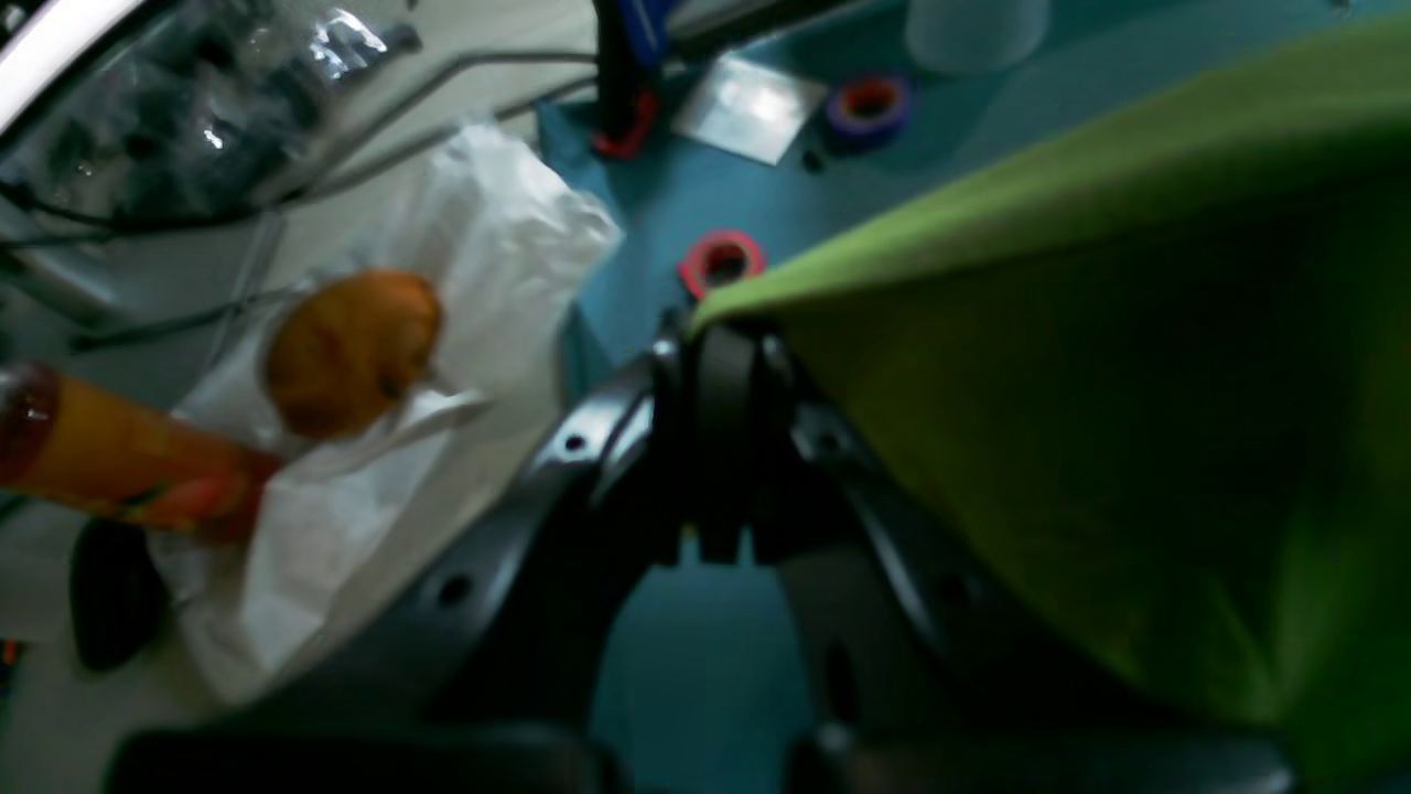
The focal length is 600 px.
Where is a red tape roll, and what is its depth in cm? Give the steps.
Location: (721, 263)
Edge pixels: (681, 276), (755, 243)
Size in the image = √((755 - 681)² + (276 - 243)²) = 81 px
True size ≈ 4.8 cm
Distance from the camera = focal length × true size / size in the image = 600 × 4.8 / 81 = 35.6 cm
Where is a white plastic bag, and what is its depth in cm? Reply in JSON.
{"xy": [442, 365], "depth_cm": 33.9}
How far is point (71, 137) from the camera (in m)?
0.57
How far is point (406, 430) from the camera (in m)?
0.34
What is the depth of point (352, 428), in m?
0.33
